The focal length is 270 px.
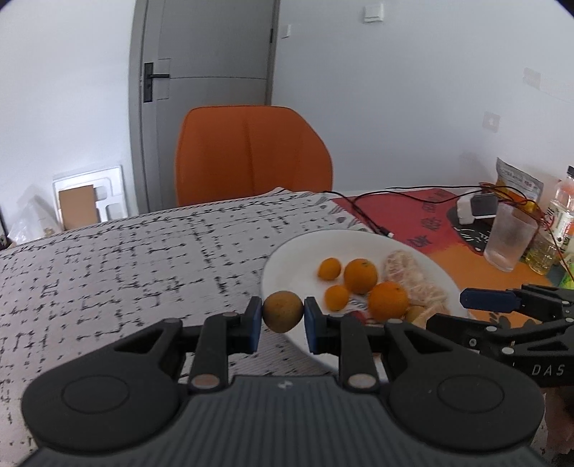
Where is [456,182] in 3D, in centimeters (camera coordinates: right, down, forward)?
(53.5, -18.0, 69.5)

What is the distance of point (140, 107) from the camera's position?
1192 millimetres

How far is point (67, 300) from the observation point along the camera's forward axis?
0.701 feet

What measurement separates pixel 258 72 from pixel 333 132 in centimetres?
72.5

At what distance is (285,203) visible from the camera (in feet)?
1.514

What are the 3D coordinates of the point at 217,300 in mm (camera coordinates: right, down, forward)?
(-66, 60, 252)

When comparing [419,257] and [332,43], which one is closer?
[419,257]

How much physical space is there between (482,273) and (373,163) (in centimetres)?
74.0

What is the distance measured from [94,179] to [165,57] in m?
0.805

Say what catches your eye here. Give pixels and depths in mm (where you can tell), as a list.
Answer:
- orange chair [251, 155]: 727 mm
- small brownish-green round fruit [282, 311]: 134 mm
- glass [508, 239]
- white plate [291, 252]: 280 mm

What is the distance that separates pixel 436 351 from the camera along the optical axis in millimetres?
72

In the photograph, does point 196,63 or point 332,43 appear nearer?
point 332,43

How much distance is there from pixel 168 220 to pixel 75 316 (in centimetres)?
21.7

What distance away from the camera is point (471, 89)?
1.799 ft

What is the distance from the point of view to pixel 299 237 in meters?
0.296

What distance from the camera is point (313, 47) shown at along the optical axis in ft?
3.588

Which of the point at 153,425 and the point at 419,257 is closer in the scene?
the point at 153,425

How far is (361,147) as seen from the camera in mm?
1025
